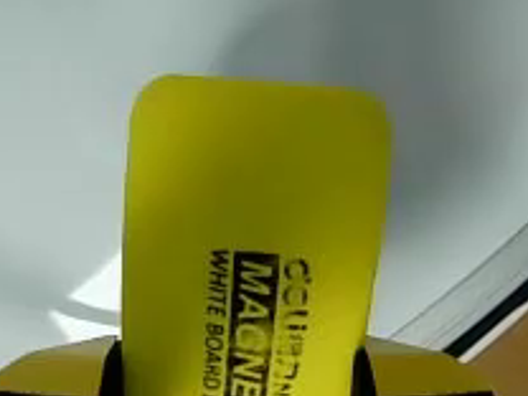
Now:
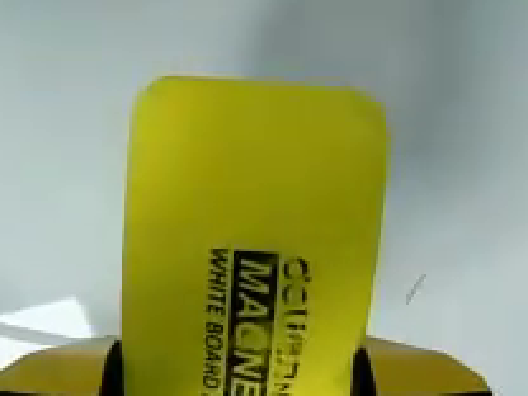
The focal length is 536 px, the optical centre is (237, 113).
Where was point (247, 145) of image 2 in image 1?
moved
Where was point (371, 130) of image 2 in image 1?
moved
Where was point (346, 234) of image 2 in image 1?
moved
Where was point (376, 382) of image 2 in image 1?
on the gripper
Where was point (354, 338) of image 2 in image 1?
on the gripper
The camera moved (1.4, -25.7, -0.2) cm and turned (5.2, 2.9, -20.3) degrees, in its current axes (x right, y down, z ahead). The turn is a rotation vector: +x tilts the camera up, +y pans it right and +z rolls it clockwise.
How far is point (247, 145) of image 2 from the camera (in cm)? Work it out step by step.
Same point in image 1: it moved, so can't triangulate
Estimated depth ≈ 9.8 cm
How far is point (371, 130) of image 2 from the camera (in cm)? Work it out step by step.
Same point in image 1: it moved, so can't triangulate
Estimated depth ≈ 9.9 cm
